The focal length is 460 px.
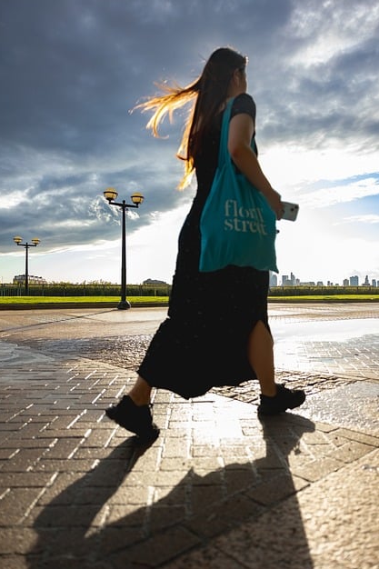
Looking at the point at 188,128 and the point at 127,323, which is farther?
the point at 127,323

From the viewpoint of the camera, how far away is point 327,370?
4.27 meters

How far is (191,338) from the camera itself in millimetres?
2311

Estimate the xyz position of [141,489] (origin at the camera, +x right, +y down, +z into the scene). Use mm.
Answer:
(-188, 800, 1797)

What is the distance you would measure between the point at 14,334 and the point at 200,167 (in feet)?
22.4

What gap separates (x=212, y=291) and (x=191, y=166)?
2.50 ft

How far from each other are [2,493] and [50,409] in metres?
1.20

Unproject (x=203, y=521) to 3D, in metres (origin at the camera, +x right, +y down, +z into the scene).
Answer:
(0.05, 0.79, 1.54)

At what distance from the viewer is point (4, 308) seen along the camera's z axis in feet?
57.7

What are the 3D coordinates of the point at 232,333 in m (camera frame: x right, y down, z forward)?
(0.22, 0.25, 2.37)

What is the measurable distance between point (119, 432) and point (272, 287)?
44.0 meters

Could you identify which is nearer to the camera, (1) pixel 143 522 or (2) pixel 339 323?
(1) pixel 143 522

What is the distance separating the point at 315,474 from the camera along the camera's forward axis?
6.17ft

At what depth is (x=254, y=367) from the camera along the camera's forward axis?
2488mm

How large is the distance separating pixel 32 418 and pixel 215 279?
1.44 meters

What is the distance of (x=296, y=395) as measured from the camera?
2759mm

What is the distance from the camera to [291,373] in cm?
414

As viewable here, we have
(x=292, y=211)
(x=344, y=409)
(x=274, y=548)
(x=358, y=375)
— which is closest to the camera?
(x=274, y=548)

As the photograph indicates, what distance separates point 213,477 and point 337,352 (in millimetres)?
3973

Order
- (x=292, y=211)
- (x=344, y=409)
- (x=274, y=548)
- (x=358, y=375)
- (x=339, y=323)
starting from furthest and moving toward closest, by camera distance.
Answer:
(x=339, y=323)
(x=358, y=375)
(x=344, y=409)
(x=292, y=211)
(x=274, y=548)

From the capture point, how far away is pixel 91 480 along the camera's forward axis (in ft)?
6.19

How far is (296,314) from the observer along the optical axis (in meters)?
13.3

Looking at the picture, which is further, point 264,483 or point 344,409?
point 344,409
